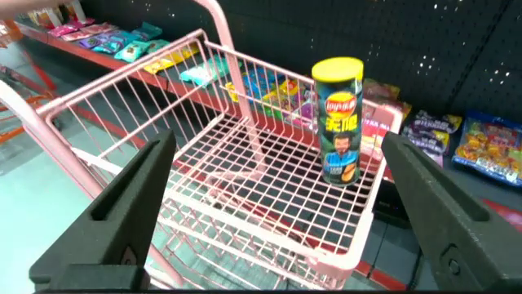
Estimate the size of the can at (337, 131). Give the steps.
True size ≈ 21.1 cm
Endpoints: (337, 57), (337, 186)
Apparent size = 186 - 57 = 129 px
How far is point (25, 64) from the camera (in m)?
2.07
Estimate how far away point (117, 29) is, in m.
1.32
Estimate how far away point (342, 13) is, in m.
0.76
